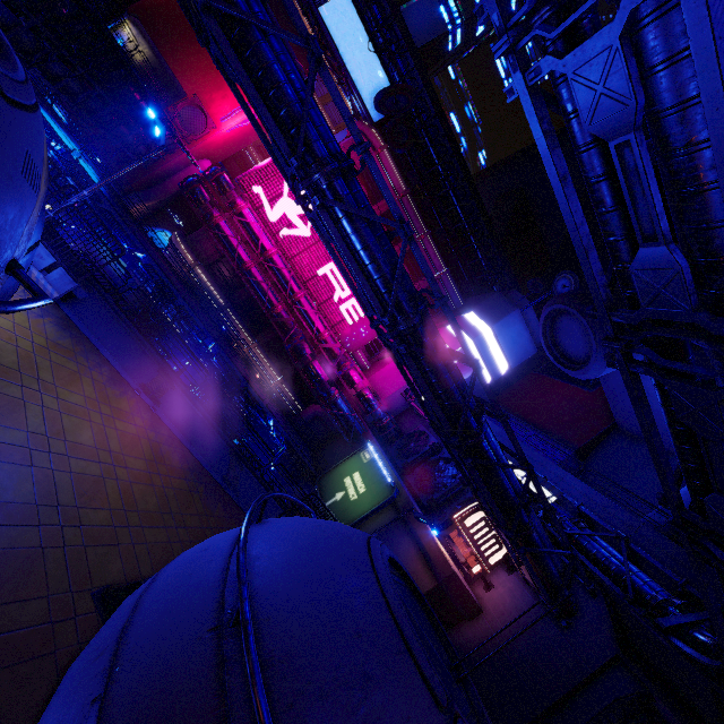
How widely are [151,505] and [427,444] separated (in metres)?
24.9

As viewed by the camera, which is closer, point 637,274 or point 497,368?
point 637,274

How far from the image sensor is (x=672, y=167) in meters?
4.57

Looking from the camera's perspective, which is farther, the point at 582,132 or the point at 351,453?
the point at 351,453

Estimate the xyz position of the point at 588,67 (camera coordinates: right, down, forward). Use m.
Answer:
(2.67, -3.47, 4.26)

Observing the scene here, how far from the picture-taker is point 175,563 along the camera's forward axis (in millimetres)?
6422

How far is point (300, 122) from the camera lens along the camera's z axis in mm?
9570

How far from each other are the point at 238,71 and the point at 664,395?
472 inches

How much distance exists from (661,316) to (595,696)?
56.0 ft

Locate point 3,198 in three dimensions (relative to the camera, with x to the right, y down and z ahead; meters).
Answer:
(-3.91, -1.79, 3.95)

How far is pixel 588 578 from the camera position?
17.3 metres

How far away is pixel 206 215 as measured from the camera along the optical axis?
34438 mm

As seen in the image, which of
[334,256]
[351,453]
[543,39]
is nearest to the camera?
[543,39]

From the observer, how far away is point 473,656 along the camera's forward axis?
1711 cm

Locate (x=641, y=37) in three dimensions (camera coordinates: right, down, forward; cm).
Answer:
(315, -365, 407)

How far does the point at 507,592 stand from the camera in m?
18.7

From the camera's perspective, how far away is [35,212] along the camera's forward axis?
15.1 feet

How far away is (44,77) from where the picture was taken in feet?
82.2

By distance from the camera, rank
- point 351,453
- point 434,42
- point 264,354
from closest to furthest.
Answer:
point 351,453 < point 264,354 < point 434,42

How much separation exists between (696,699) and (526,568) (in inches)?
237

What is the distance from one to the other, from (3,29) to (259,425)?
2834 centimetres

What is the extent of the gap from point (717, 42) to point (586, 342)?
22.8 m

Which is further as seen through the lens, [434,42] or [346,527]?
[434,42]
